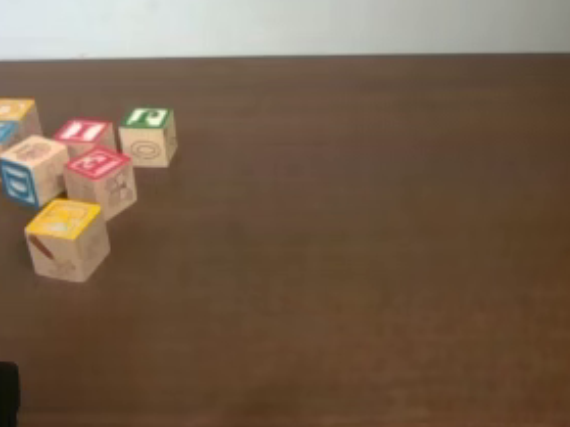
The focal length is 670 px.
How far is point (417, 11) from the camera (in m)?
0.620
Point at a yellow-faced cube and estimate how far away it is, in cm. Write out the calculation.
Position in the image: (68, 240)
Edge pixels: (59, 202), (77, 281)
Apparent span = sqrt((77 - 59)**2 + (281 - 202)**2) = 81 px
Real span ~ 4.5 cm
Distance from the camera = focal length * real span / apparent span = 670 * 4.5 / 81 = 37.2 cm
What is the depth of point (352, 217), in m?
0.413
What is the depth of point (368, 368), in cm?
31.1
